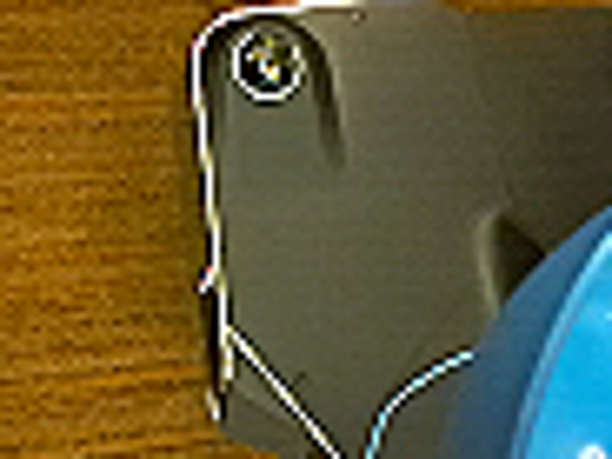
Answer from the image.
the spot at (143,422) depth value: 0.644 m
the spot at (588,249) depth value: 0.118 m
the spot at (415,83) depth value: 0.487 m
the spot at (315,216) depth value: 0.443 m
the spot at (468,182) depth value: 0.463 m
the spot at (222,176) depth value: 0.447 m
